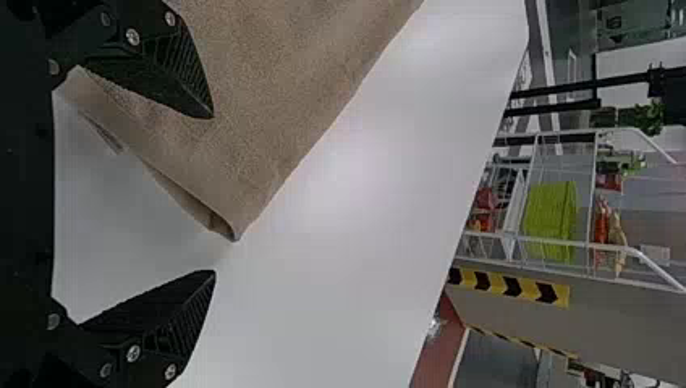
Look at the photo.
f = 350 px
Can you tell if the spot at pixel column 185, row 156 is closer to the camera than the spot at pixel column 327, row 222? Yes
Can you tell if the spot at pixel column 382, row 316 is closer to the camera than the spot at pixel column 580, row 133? Yes
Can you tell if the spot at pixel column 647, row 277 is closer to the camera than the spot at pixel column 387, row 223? No
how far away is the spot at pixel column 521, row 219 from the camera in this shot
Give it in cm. 170.9
